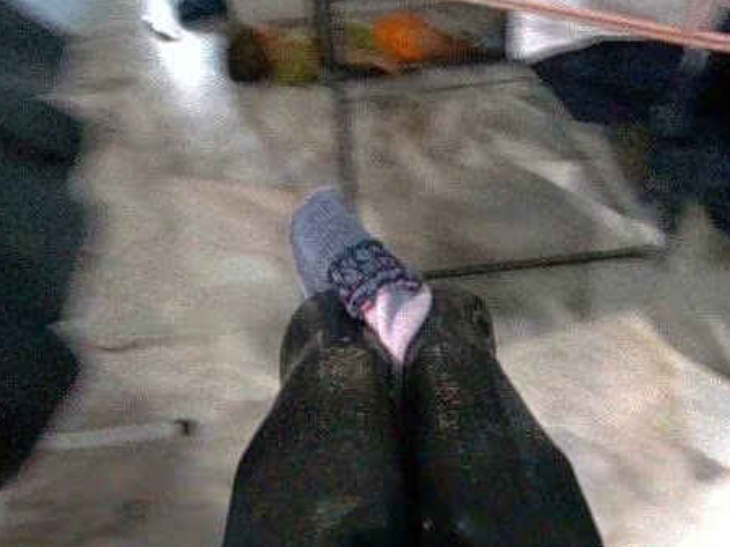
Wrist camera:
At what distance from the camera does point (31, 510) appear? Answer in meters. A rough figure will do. approx. 0.81 m
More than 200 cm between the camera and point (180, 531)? no
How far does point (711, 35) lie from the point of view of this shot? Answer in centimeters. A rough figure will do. approx. 49 cm
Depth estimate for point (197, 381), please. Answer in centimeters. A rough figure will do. approx. 93 cm
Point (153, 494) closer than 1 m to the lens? yes
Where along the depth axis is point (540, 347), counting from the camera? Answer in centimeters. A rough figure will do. approx. 96 cm
